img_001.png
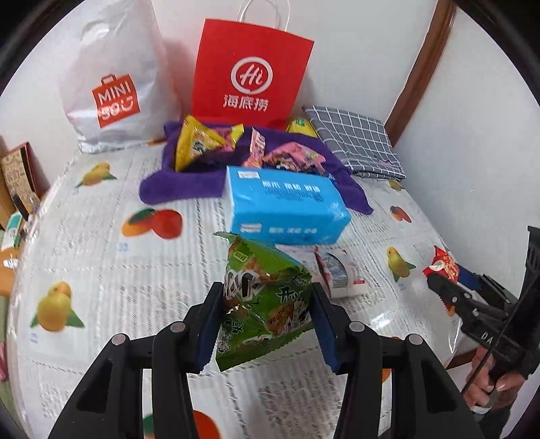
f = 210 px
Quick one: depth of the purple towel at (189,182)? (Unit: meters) 0.262
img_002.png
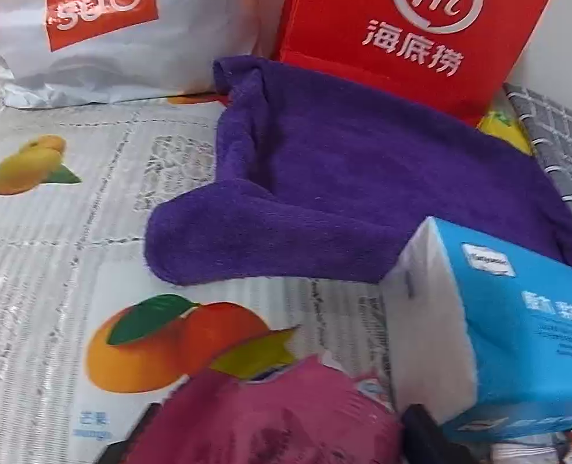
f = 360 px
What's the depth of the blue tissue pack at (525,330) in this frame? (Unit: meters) 0.116
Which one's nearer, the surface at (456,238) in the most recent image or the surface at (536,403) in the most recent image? surface at (536,403) in the most recent image
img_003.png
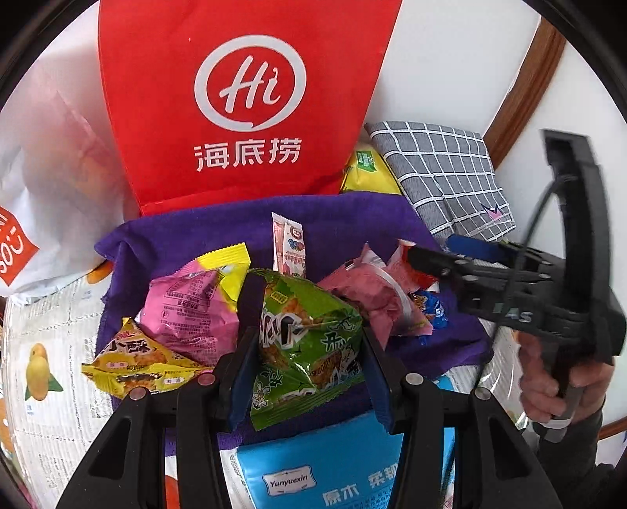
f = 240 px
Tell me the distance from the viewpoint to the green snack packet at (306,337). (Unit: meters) 0.090
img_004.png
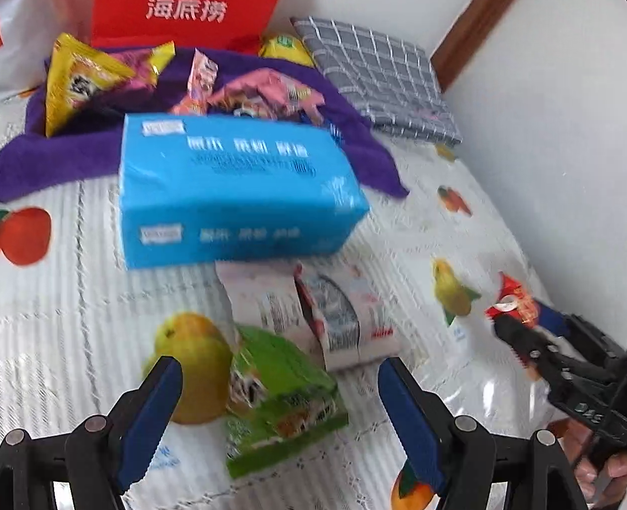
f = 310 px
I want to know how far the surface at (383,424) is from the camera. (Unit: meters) 0.175
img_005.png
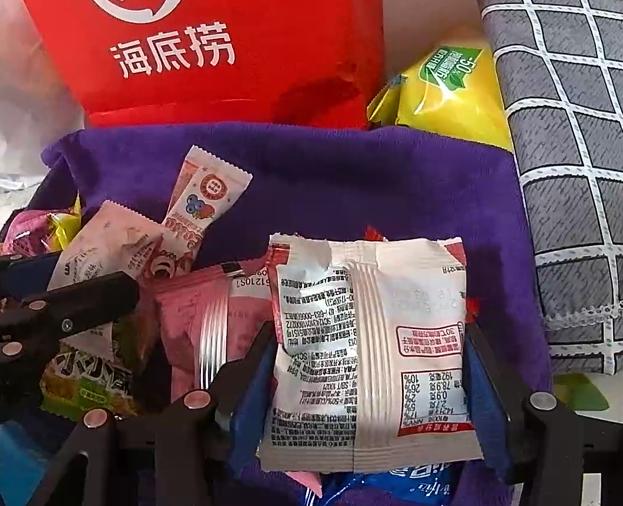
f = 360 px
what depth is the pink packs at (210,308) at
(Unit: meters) 0.127
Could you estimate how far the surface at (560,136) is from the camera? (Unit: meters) 0.138
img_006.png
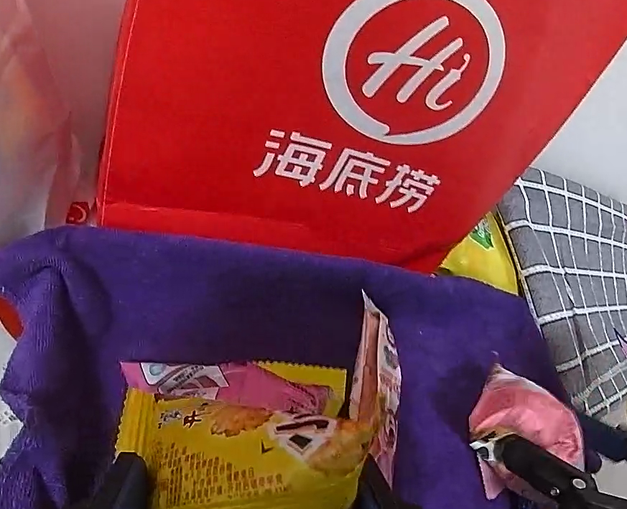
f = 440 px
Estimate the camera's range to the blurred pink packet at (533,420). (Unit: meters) 0.203
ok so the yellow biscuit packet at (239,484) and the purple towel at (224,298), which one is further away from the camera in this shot purple towel
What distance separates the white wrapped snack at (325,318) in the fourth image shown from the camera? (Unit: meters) 0.180
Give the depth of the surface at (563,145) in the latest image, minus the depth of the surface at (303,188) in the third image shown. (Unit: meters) 0.159
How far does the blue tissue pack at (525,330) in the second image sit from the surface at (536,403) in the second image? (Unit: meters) 0.030
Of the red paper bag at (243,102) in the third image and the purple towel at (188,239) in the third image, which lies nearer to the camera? red paper bag
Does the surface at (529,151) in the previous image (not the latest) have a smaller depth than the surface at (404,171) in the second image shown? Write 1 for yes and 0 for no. 1
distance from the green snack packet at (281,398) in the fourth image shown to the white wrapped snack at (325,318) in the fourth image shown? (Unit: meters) 0.074
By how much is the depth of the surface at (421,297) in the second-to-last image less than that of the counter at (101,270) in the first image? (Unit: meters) 0.073
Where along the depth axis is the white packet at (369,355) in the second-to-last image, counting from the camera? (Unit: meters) 0.095
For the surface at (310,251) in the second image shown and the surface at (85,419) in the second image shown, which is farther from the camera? surface at (310,251) in the second image shown
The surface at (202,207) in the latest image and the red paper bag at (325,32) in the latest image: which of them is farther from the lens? surface at (202,207) in the latest image
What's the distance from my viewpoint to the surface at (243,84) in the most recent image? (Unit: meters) 0.162
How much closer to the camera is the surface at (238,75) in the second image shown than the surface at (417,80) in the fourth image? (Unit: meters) 0.255
